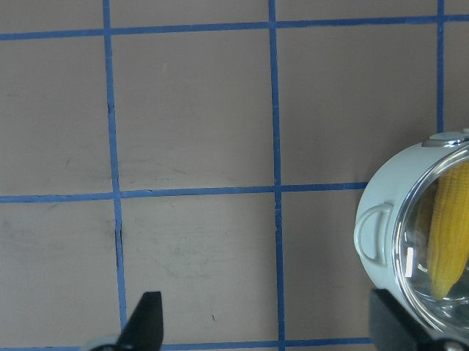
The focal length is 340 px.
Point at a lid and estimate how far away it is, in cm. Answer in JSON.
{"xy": [430, 241], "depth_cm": 44.5}
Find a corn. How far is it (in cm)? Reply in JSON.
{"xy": [448, 240], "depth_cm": 42.6}
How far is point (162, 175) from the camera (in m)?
0.50
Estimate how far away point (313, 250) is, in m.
0.51
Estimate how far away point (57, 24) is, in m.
0.49
